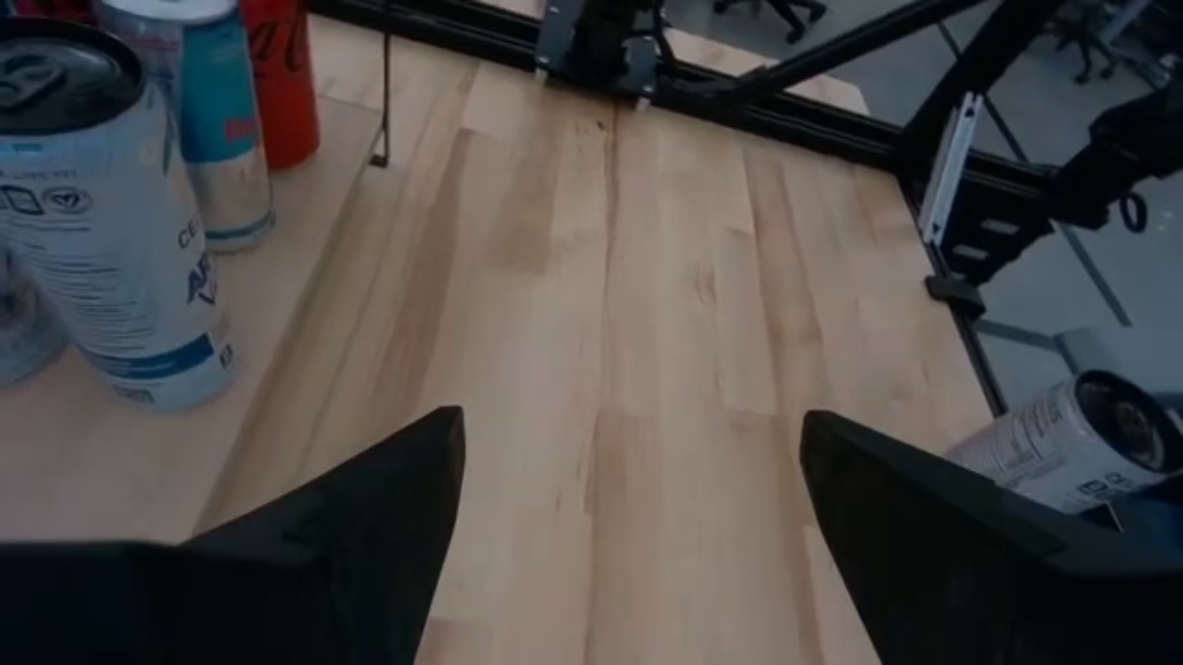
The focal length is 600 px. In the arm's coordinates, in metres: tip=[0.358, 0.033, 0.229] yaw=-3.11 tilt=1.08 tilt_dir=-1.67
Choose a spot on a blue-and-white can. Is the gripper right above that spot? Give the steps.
Blue-and-white can: at (191, 111)
Where the gripper would land: below the picture
Gap right in the picture ≈ -0.171 m
Gap up in the picture ≈ 0.185 m
Picture right, in the arm's axes = (cos(yaw), sin(yaw)) = (cos(-3.11), sin(-3.11)) = (-1.000, -0.032)
Picture up, in the arm's axes = (-sin(yaw), cos(yaw)) = (0.032, -1.000)
Move = gap right × picture right + gap up × picture up = -0.171 × (-1.000, -0.032) + 0.185 × (0.032, -1.000) = (0.177, -0.180) m
Goal = tip + move = (0.358, 0.033) + (0.177, -0.180) = (0.535, -0.147) m
Length of the move = √(0.177² + (-0.180)²) = 0.252 m
Lined up (within 0.02 m)? 0.252 ≥ 0.02, so no
